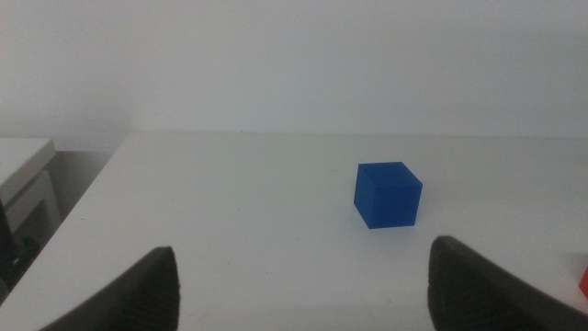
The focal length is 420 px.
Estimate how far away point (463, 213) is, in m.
0.481
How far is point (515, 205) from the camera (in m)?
0.501
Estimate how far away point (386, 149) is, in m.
0.634
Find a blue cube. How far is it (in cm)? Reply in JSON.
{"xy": [389, 188], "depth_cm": 41.8}
